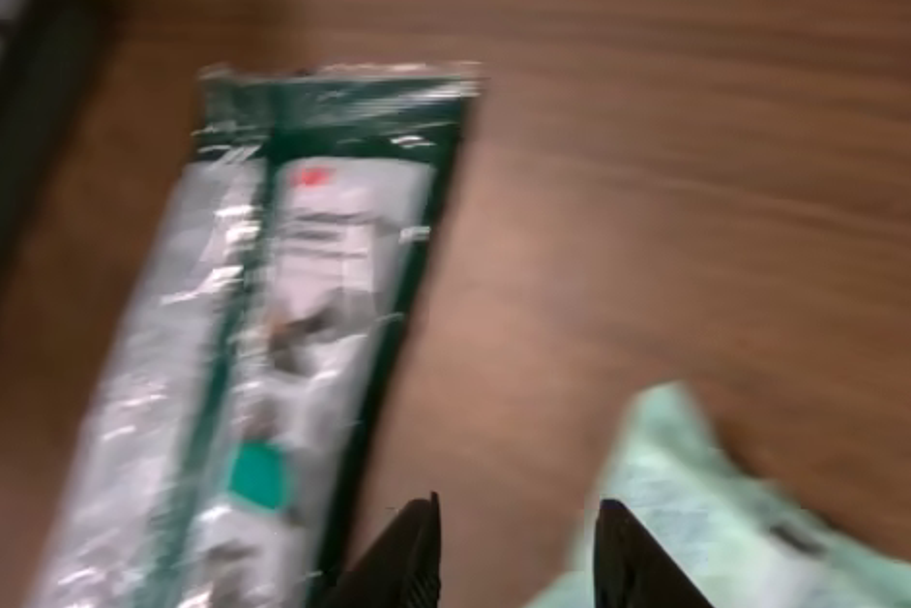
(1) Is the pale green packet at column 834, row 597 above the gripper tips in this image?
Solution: No.
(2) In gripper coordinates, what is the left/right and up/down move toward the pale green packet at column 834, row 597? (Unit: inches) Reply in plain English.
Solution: Aligning the claw with the pale green packet at column 834, row 597 in the end effector's frame takes 2.9 inches right and 2.0 inches down.
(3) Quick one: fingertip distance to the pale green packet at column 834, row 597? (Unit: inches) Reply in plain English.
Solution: The pale green packet at column 834, row 597 is located 3.7 inches from the end effector's fingertips.
